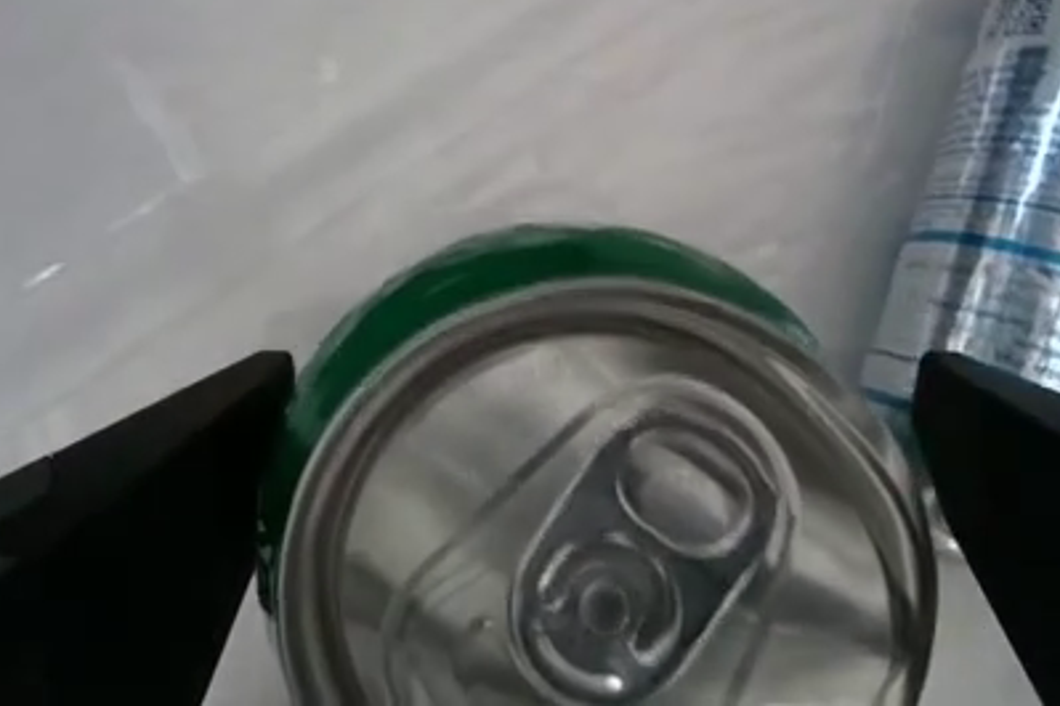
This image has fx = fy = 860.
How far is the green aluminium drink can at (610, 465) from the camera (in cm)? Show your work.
Actual size ≈ 6.7 cm
Endpoints: (272, 465), (904, 465)
Size in the image = 904 - 272 = 632 px
Depth = focal length · actual size / size in the image = 860 · 6.7 / 632 = 9.1 cm
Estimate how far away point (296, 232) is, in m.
0.183
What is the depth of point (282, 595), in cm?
8.5
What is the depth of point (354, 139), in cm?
18.5
